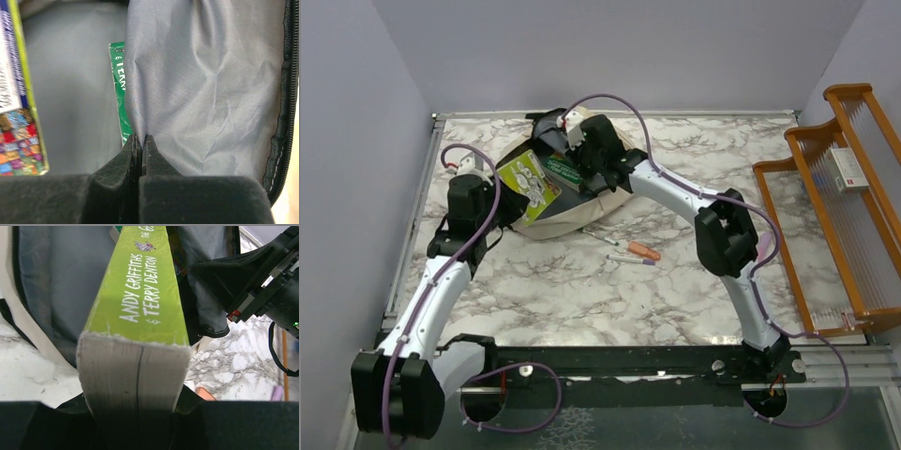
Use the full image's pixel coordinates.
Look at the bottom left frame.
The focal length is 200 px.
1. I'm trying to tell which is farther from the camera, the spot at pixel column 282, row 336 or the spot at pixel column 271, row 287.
the spot at pixel column 282, row 336
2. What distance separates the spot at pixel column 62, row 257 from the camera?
~27.2 cm
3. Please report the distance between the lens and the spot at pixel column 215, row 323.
~28.8 cm
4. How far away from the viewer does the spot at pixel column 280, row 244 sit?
~17.8 cm
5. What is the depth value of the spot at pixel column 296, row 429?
~3.1 cm
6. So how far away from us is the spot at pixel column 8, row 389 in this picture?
~24.0 cm
